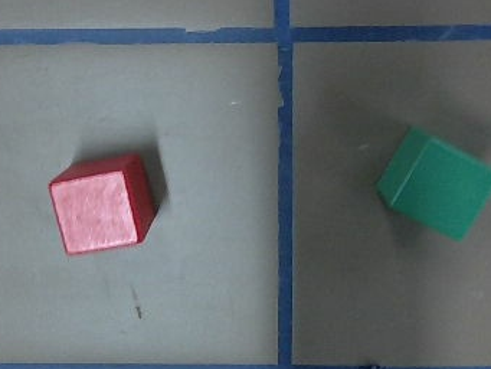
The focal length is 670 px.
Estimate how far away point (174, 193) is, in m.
0.45
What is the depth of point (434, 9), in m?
0.42
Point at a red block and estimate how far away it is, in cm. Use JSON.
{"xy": [102, 198], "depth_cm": 39.9}
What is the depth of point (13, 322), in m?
0.47
